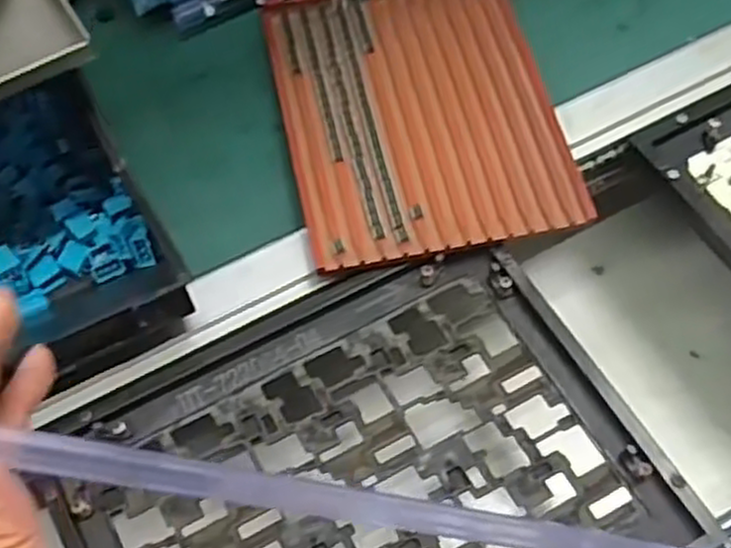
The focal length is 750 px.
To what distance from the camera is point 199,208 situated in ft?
1.69

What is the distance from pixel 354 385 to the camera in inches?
18.19

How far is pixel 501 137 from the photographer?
52.8 cm

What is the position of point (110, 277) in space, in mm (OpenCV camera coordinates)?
(-162, 5, 485)

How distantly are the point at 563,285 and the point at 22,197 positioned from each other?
40.6cm

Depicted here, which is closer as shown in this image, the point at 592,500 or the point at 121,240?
the point at 592,500

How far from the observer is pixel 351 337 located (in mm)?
476

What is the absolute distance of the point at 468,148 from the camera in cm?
52.5

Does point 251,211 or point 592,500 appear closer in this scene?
point 592,500

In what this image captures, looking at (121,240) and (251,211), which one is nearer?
(121,240)

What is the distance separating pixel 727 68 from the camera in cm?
56.0

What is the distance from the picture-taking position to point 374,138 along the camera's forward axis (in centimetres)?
52.7

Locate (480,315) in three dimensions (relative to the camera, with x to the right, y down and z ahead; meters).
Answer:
(0.074, 0.029, 0.486)

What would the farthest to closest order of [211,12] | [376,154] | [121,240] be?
[211,12] → [376,154] → [121,240]

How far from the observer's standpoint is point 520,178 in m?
0.51

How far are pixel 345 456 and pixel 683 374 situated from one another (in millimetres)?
294

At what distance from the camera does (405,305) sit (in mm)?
487

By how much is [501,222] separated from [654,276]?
0.604 ft

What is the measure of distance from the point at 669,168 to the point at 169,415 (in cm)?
36.5

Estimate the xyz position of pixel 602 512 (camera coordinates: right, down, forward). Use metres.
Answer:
(0.136, 0.137, 0.413)

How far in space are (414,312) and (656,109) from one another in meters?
0.23

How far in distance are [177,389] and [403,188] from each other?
7.64 inches

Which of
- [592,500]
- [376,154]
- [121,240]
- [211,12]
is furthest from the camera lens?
[211,12]
